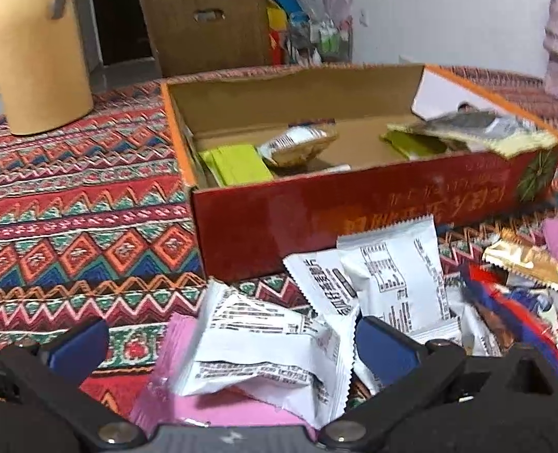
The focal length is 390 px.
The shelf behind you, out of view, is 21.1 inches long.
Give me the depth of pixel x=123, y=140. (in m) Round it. 0.41 m
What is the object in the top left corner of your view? It is a pale yellow-orange, rounded container, only partly in view.
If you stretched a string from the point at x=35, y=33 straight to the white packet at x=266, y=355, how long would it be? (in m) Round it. 0.49 m
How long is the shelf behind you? 21.1 inches
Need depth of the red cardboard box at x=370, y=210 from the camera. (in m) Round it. 0.23 m
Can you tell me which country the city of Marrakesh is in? Marrakesh is in Morocco.
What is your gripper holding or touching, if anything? A white packet with printed text is between my gripper's fingers, though I can't tell if they are gripping it.
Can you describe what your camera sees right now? An open red box with a few packets in it sits on a colourful patterned cloth, with more wrapped packets in front of it near my gripper.
